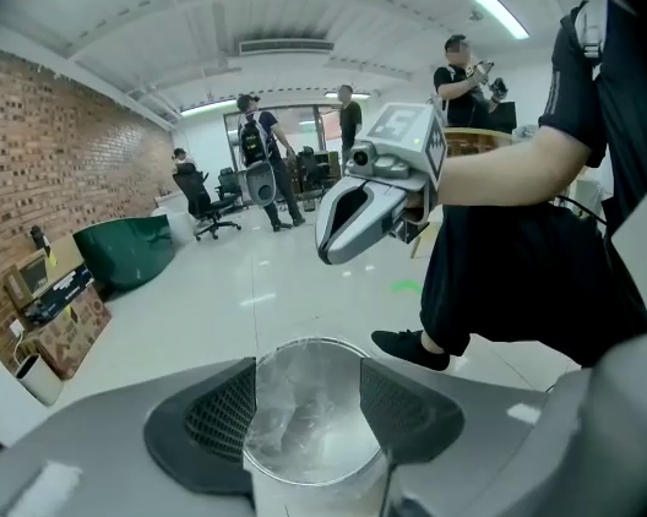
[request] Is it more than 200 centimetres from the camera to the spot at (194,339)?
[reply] no
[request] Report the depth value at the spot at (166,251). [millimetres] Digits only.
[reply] 1651
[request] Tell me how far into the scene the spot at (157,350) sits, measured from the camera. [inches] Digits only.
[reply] 24.6
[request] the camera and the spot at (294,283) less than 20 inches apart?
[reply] no
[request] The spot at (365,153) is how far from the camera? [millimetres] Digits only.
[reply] 179
